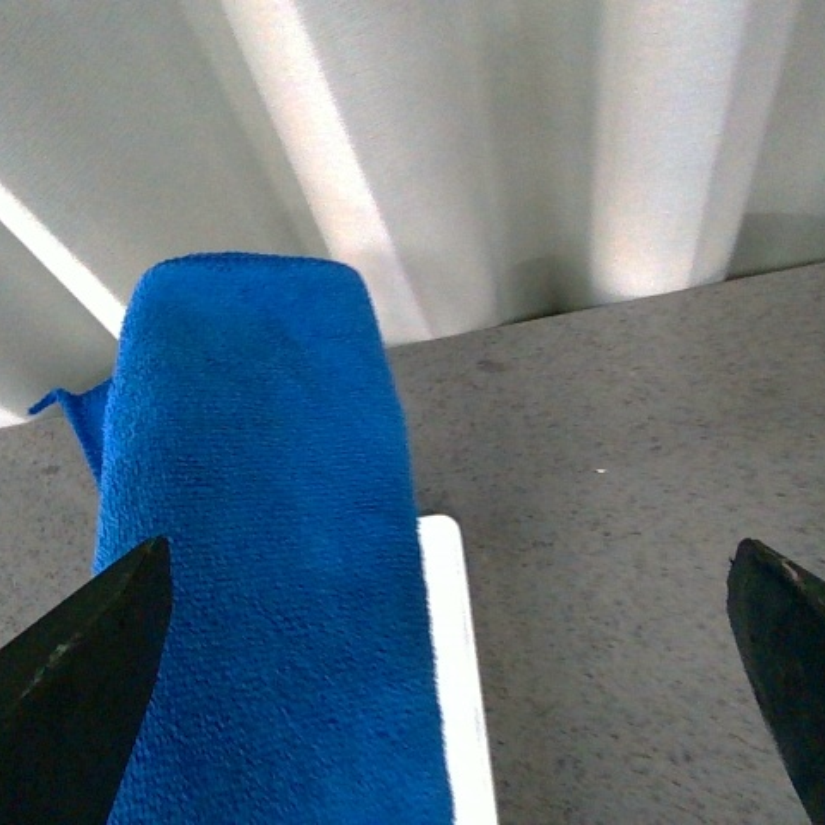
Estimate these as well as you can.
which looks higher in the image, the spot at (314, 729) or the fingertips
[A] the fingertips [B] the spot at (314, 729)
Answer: [A] the fingertips
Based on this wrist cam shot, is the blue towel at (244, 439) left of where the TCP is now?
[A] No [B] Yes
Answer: [B] Yes
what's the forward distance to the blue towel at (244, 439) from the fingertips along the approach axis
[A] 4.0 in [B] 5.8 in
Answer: [A] 4.0 in
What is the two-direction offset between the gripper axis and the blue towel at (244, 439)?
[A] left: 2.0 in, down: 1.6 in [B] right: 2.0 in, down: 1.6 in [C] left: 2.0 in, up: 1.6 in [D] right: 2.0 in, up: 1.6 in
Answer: [A] left: 2.0 in, down: 1.6 in
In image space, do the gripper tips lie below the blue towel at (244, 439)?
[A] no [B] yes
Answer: [B] yes
